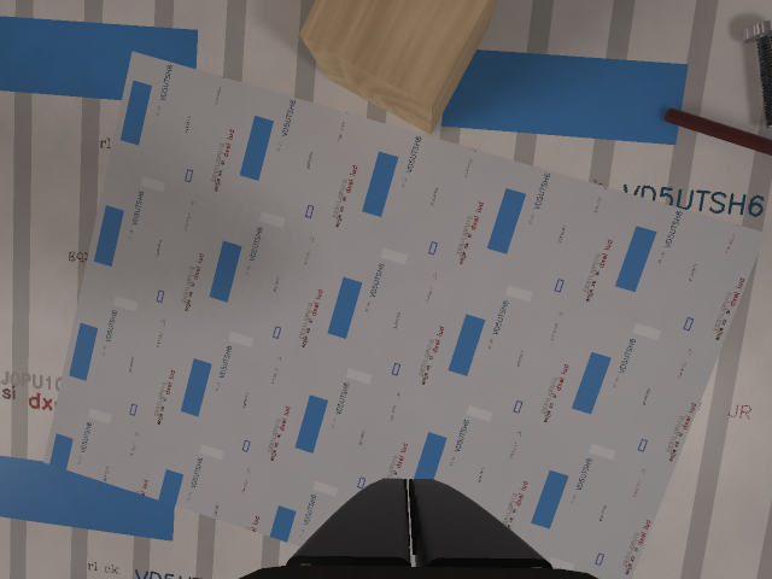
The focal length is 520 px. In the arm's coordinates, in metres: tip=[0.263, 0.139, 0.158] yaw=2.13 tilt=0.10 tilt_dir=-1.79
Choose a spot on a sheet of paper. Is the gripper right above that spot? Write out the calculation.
Sheet of paper: pixel (382, 323)
Going straight down, the gripper lands at: (417, 369)
Gap right in the image ≈ -0.016 m
Gap up in the image ≈ 0.022 m
Image right, in the arm's axes = (cos(yaw), sin(yaw)) = (cos(2.13), sin(2.13)) = (-0.531, 0.848)
Image up, in the arm's axes = (-sin(yaw), cos(yaw)) = (-0.848, -0.531)
Move = gap right × image right + gap up × image up = -0.016 × (-0.531, 0.848) + 0.022 × (-0.848, -0.531) = (-0.010, -0.025) m
Goal = tip + move = (0.263, 0.139) + (-0.010, -0.025) = (0.253, 0.114) m
Length of the move = √((-0.010)² + (-0.025)²) = 0.027 m
Lined up (within 0.02 m)? 0.027 ≥ 0.02, so no
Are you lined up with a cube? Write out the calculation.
Cube: pixel (398, 50)
Going straight down, the gripper lands at: (417, 369)
Gap right in the image ≈ -0.006 m
Gap up in the image ≈ 0.128 m
Image right, in the arm's axes = (cos(yaw), sin(yaw)) = (cos(2.13), sin(2.13)) = (-0.531, 0.848)
Image up, in the arm's axes = (-sin(yaw), cos(yaw)) = (-0.848, -0.531)
Move = gap right × image right + gap up × image up = -0.006 × (-0.531, 0.848) + 0.128 × (-0.848, -0.531) = (-0.105, -0.073) m
Goal = tip + move = (0.263, 0.139) + (-0.105, -0.073) = (0.158, 0.066) m
Length of the move = √((-0.105)² + (-0.073)²) = 0.128 m
Lined up (within 0.02 m)? 0.128 ≥ 0.02, so no
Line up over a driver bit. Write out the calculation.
Driver bit: pixel (719, 130)
Going straight down, the gripper lands at: (417, 369)
Gap right in the image ≈ 0.127 m
Gap up in the image ≈ 0.108 m
Image right, in the arm's axes = (cos(yaw), sin(yaw)) = (cos(2.13), sin(2.13)) = (-0.531, 0.848)
Image up, in the arm's axes = (-sin(yaw), cos(yaw)) = (-0.848, -0.531)
Move = gap right × image right + gap up × image up = 0.127 × (-0.531, 0.848) + 0.108 × (-0.848, -0.531) = (-0.159, 0.050) m
Goal = tip + move = (0.263, 0.139) + (-0.159, 0.050) = (0.104, 0.189) m
Length of the move = √((-0.159)² + 0.050²) = 0.167 m
Already lined up (within 0.02 m)? 0.167 ≥ 0.02, so no
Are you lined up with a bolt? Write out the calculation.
Bolt: pixel (765, 63)
Going straight down, the gripper lands at: (417, 369)
Gap right in the image ≈ 0.141 m
Gap up in the image ≈ 0.135 m
Image right, in the arm's axes = (cos(yaw), sin(yaw)) = (cos(2.13), sin(2.13)) = (-0.531, 0.848)
Image up, in the arm's axes = (-sin(yaw), cos(yaw)) = (-0.848, -0.531)
Move = gap right × image right + gap up × image up = 0.141 × (-0.531, 0.848) + 0.135 × (-0.848, -0.531) = (-0.189, 0.048) m
Goal = tip + move = (0.263, 0.139) + (-0.189, 0.048) = (0.074, 0.187) m
Length of the move = √((-0.189)² + 0.048²) = 0.195 m
Lined up (within 0.02 m)? 0.195 ≥ 0.02, so no
